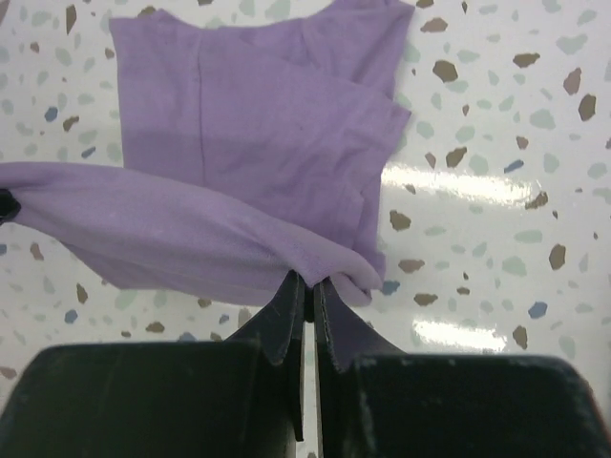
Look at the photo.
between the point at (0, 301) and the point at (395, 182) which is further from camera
the point at (0, 301)
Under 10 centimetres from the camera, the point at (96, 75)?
no
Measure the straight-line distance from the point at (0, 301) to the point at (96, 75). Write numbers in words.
twenty-four centimetres
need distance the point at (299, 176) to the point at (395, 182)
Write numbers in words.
eight centimetres
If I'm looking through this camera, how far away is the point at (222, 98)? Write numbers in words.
thirty-three centimetres
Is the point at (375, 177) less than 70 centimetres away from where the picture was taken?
yes
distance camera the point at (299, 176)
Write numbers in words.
thirty-two centimetres
